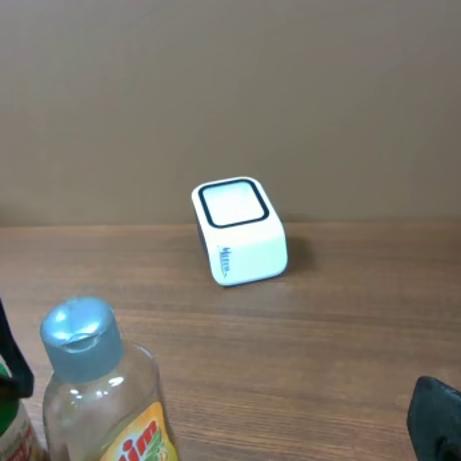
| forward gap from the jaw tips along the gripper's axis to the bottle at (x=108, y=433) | 2.4 in |
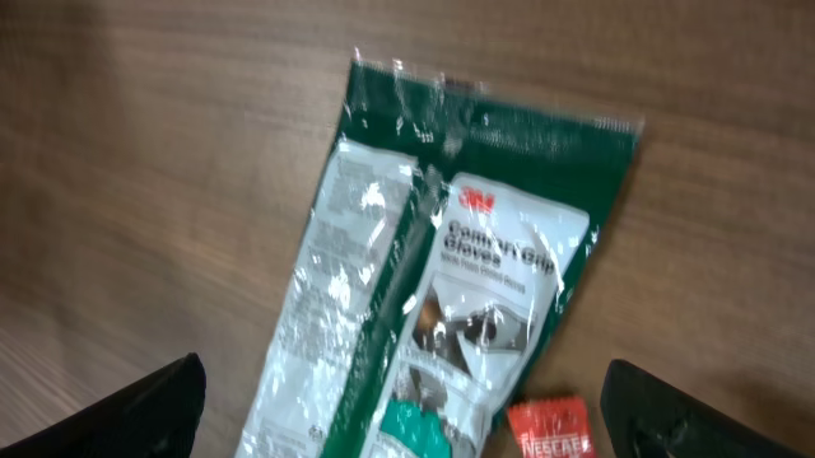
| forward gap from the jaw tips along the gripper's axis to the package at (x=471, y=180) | 4.4 in |
